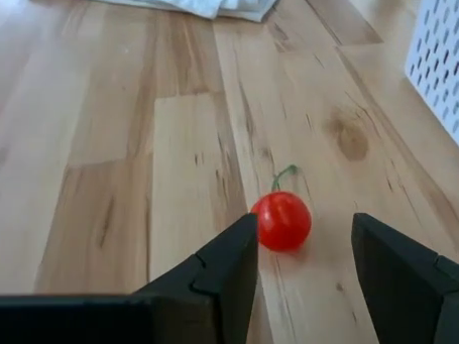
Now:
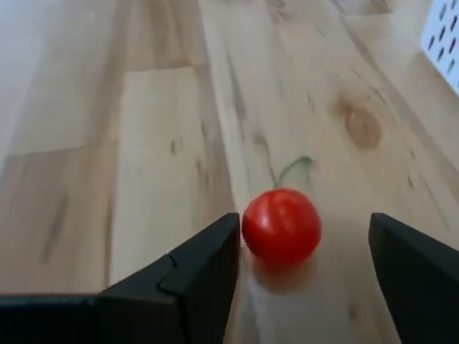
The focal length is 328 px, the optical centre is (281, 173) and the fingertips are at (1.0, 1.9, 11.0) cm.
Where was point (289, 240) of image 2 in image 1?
[285, 232]
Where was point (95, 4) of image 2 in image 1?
[129, 41]
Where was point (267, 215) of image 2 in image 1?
[268, 213]
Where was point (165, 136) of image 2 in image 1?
[190, 150]
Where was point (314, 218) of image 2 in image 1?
[305, 215]
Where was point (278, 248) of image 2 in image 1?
[277, 239]
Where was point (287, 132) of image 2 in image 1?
[288, 147]
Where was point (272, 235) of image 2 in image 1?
[272, 229]
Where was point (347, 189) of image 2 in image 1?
[337, 192]
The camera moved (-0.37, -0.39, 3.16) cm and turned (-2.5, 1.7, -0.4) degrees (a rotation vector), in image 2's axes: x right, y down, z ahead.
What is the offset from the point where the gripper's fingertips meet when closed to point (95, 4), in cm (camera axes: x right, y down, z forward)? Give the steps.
Same point in image 1: (129, 41)
Lens distortion: small
Corrected for the turn = (129, 41) rotated by (2.5, -1.7, 0.4) degrees = (115, 21)
Parallax in x = 115 - 95 = 20 px
Pixels from centre = 115 - 281 = -166 px
Depth = (focal length * move right - pixels from centre * move ahead) / parallax = (328 * (-0.37) - (-166) * 3.16) / 20 = (-121.36 - (-524.56)) / 20 = 403.2 / 20 = 20.2 cm
Right of the camera: about -11.6 cm
Down from the camera: about -10.6 cm
Offset = (right, down, depth) - fingertips = (-11.6, -10.6, 20.2) - (1.0, 1.9, 11.0) = (-12.6, -12.5, 9.2) cm
Is that point where the fingertips would close? no
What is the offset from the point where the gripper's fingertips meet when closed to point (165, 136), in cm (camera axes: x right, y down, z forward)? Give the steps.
Same point in image 1: (190, 150)
Lens distortion: small
Corrected for the turn = (190, 150) rotated by (2.5, -1.7, 0.4) degrees = (179, 135)
Parallax in x = 179 - 165 = 14 px
Pixels from centre = 179 - 281 = -102 px
Depth = (focal length * move right - pixels from centre * move ahead) / parallax = (328 * (-0.37) - (-102) * 3.16) / 14 = (-121.36 - (-322.32)) / 14 = 200.96 / 14 = 14.4 cm
Right of the camera = (x - centre x) * depth / focal length = (165 - 281) * 14.4 / 328 = -5.1 cm
Down from the camera = (y - centre y) * depth / focal length = (136 - 173) * 14.4 / 328 = -1.6 cm
Offset = (right, down, depth) - fingertips = (-5.1, -1.6, 14.4) - (1.0, 1.9, 11.0) = (-6.1, -3.5, 3.4) cm
Is that point where the fingertips would close? no
